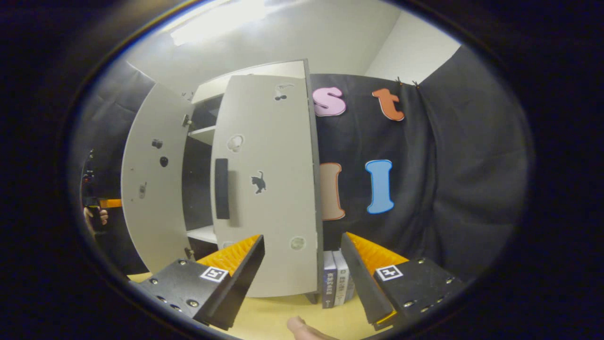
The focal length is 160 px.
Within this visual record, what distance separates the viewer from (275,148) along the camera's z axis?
385 mm

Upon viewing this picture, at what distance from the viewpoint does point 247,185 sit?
0.36 meters

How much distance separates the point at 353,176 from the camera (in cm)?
71.1

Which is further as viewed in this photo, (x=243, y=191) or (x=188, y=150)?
(x=188, y=150)

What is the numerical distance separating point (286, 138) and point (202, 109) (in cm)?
52.2

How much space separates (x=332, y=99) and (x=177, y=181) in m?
0.87

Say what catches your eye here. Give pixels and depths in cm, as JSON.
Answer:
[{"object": "books", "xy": [336, 278], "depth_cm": 34.7}, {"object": "shelves", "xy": [203, 137], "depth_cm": 53.8}]

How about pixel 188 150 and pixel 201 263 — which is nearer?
pixel 201 263

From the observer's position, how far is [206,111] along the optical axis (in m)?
0.58

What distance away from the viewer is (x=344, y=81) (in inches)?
29.95

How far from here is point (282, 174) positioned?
382 mm

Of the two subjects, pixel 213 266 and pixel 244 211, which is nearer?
pixel 213 266

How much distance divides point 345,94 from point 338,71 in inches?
57.97

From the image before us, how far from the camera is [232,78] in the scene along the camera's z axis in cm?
35.1

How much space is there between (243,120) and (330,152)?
0.47 meters

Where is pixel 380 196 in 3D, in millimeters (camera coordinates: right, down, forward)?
(398, 133, 698)

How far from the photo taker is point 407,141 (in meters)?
0.70

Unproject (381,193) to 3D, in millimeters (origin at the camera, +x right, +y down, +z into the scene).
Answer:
(403, 114, 699)
